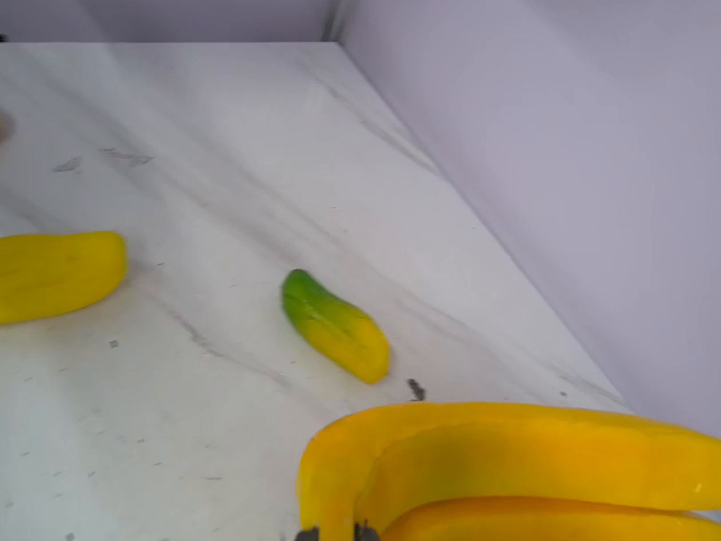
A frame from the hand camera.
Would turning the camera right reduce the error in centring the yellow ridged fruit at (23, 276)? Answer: no
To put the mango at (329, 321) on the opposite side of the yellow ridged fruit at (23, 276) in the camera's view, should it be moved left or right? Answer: left
